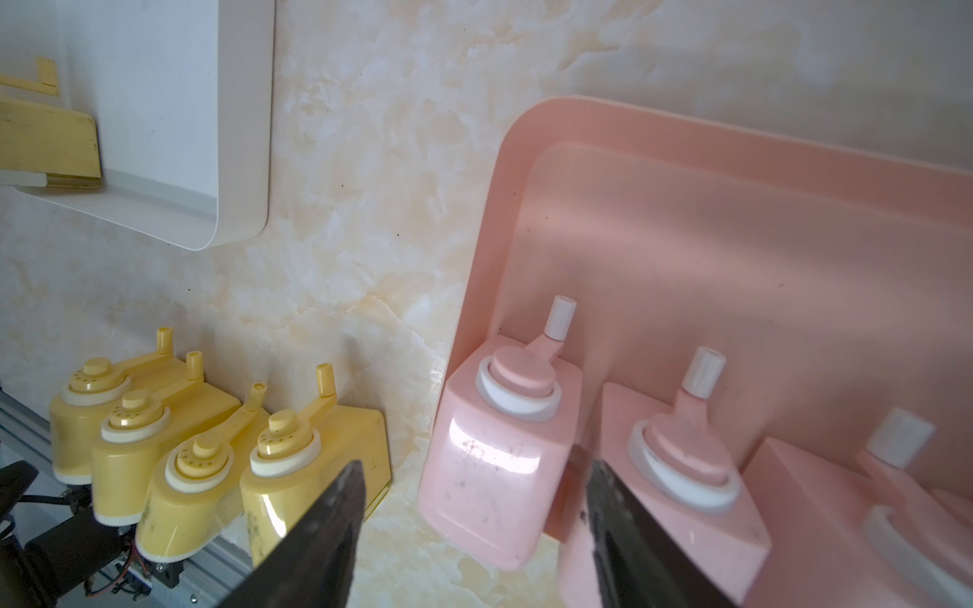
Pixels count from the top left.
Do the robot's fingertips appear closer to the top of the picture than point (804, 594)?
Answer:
Yes.
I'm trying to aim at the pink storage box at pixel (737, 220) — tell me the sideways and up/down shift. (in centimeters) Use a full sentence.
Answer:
Centering the claw on the pink storage box at pixel (737, 220) means moving it 12 cm right and 5 cm up.
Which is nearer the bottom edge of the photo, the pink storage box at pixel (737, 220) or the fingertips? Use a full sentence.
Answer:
The fingertips are nearer the bottom of the photo than the pink storage box at pixel (737, 220).
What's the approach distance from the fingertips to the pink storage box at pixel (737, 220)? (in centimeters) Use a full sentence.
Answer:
Looking down the gripper's axis, the fingertips are behind the pink storage box at pixel (737, 220) by 9 cm.
